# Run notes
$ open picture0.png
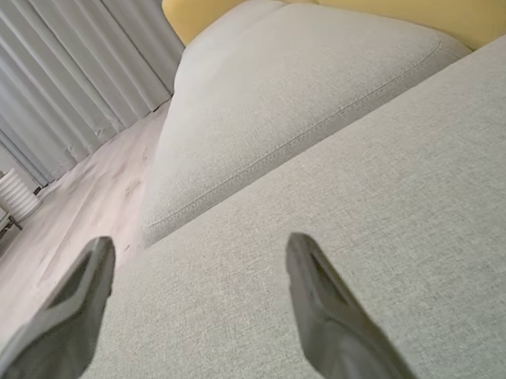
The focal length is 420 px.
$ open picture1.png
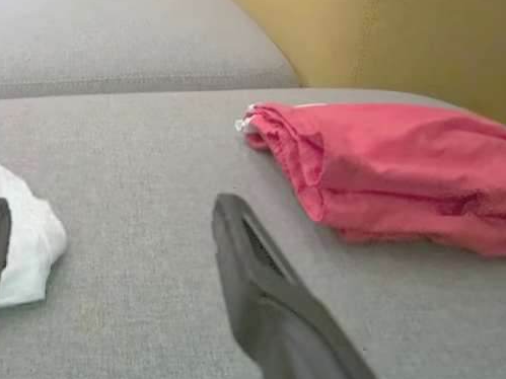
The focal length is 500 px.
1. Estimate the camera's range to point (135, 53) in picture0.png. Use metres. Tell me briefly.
Looks like 3.54 metres.
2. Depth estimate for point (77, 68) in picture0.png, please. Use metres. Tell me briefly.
Looks like 3.54 metres.
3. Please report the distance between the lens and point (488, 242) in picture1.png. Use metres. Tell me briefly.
It's about 0.30 metres away.
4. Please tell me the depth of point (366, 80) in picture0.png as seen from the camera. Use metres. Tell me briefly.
I'd estimate 0.61 metres.
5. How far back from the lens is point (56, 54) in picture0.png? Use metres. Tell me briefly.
Depth: 3.48 metres.
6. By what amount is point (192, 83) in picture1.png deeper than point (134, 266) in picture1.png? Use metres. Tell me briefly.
0.39 metres behind.
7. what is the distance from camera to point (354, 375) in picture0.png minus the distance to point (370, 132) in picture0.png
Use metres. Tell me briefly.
I'd say -0.34 metres.
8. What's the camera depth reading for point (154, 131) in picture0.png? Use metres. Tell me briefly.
I'd estimate 2.95 metres.
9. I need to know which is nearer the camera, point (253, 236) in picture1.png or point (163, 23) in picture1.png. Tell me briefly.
Point (253, 236) in picture1.png.
